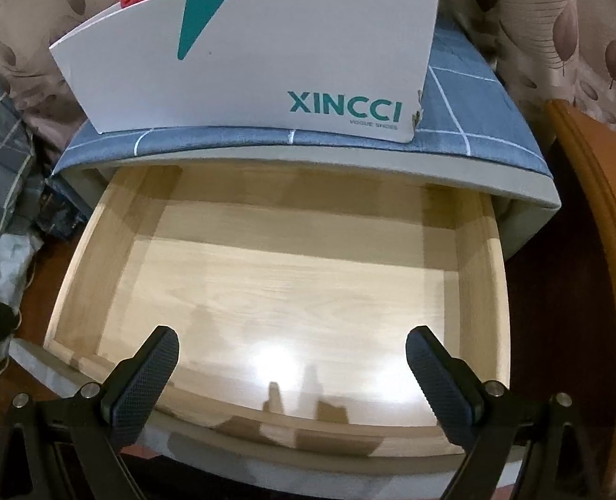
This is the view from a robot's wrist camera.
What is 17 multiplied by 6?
17 multiplied by 6 is 102.
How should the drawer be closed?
Push its front gently and evenly.
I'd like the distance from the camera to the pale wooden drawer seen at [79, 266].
Approximately 9.1 inches.
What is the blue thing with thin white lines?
It is a cloth covering the top of the piece of furniture.
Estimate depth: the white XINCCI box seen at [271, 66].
Approximately 5.8 inches.
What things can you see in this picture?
There is an open, empty drawer, a box, a blue cloth with white lines, leaf-patterned fabric and two black gripper fingers.
